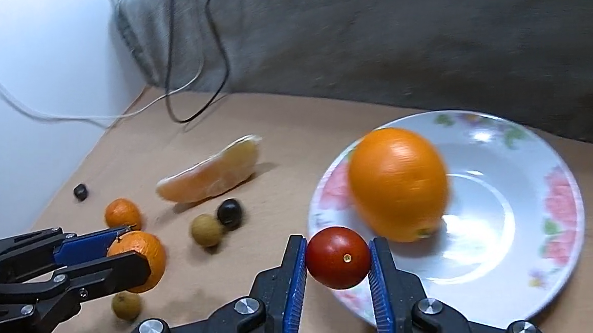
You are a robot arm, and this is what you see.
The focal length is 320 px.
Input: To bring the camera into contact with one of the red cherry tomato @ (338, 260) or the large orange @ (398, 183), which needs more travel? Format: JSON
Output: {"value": "the large orange"}
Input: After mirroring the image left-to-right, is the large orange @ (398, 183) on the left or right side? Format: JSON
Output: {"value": "left"}
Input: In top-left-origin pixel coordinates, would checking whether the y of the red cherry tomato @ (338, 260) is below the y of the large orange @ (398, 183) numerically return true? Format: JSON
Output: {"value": "no"}
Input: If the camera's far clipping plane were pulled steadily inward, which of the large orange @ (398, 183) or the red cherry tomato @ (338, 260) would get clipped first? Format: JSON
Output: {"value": "the large orange"}
